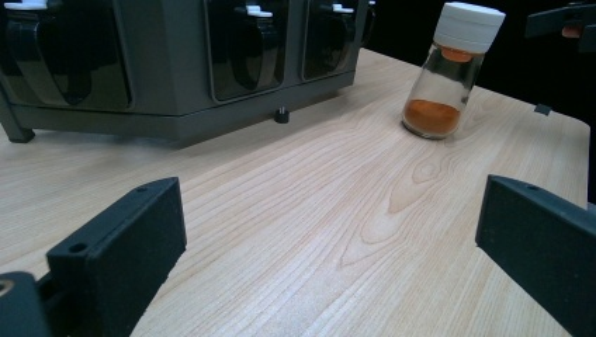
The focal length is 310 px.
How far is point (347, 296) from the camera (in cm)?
17.1
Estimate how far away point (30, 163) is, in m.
0.230
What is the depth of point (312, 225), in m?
0.212
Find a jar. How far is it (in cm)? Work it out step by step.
Position in the image: (453, 70)
Edge pixels: (426, 60), (475, 79)
Size in pixels = √((475 - 426)² + (79 - 60)²) = 53 px
Real size ≈ 5.1 cm
Depth = focal length × real size / size in pixels = 310 × 5.1 / 53 = 29.8 cm
